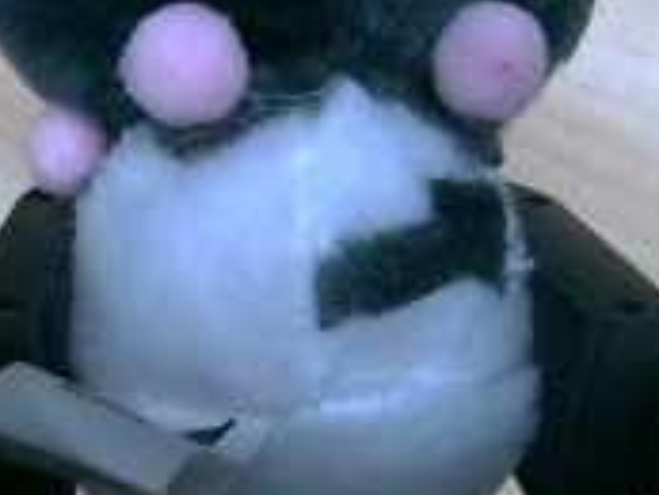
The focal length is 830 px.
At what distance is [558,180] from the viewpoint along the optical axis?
0.23m

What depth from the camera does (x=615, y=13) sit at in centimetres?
23.3

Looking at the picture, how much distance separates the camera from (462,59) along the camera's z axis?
0.07 meters

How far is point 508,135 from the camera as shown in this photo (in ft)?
0.76

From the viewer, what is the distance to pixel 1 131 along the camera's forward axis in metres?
0.22

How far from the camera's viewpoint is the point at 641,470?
81mm

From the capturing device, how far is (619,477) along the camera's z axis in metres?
0.08

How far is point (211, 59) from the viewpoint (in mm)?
66
